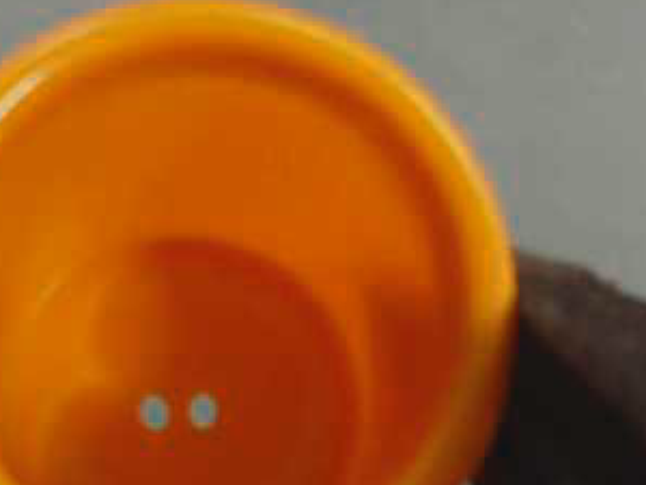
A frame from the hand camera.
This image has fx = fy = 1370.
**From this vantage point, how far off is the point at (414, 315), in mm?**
136 mm

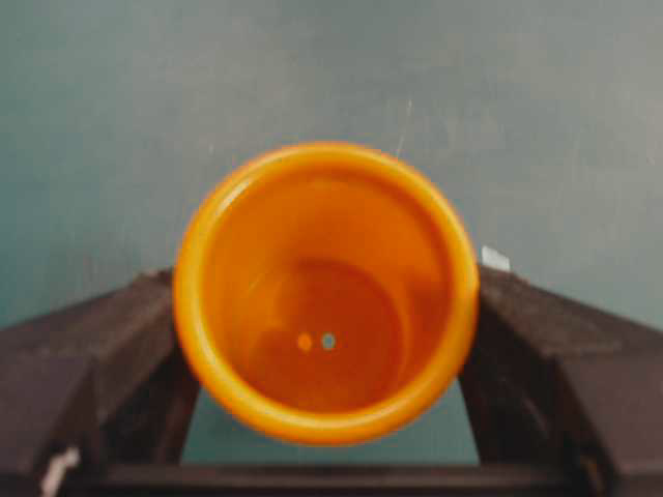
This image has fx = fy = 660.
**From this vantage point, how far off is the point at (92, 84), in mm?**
319 mm

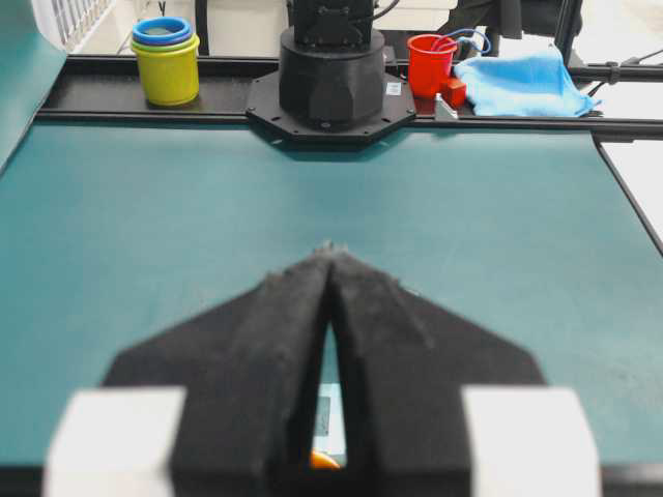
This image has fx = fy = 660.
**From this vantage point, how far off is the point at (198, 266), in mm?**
581 mm

